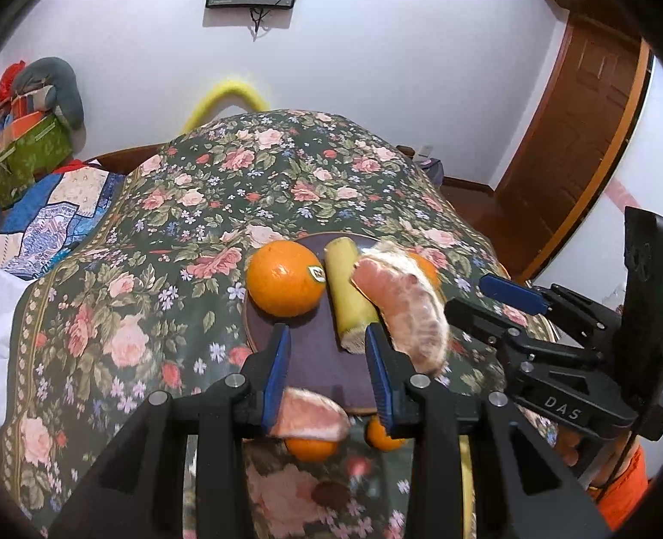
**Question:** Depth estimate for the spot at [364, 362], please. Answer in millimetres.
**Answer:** ~215mm.

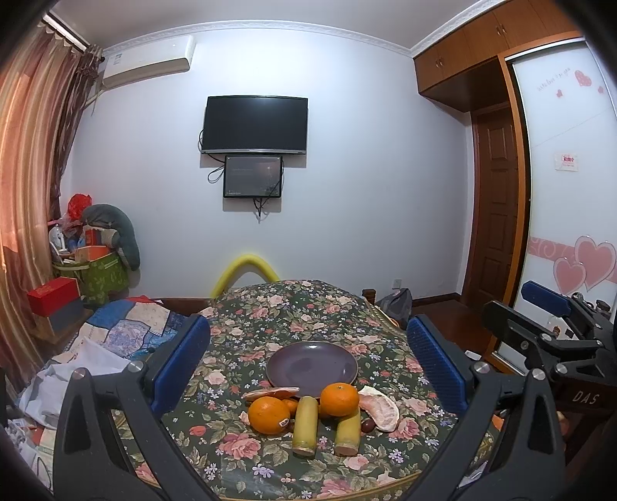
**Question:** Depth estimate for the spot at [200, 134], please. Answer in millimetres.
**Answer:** ~1430mm.

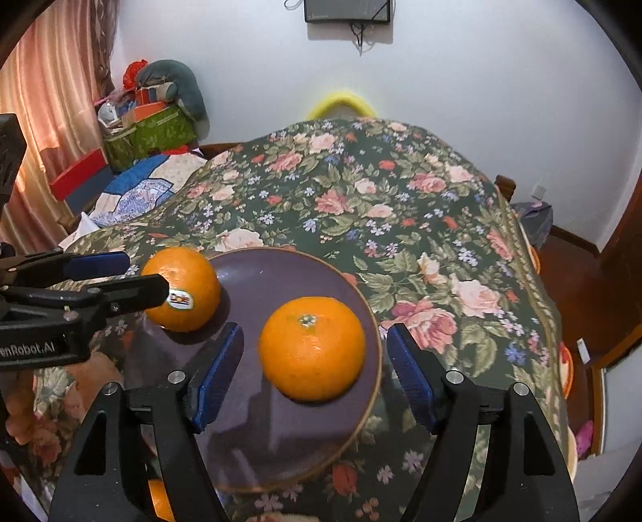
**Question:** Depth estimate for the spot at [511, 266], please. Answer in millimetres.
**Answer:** ~250mm.

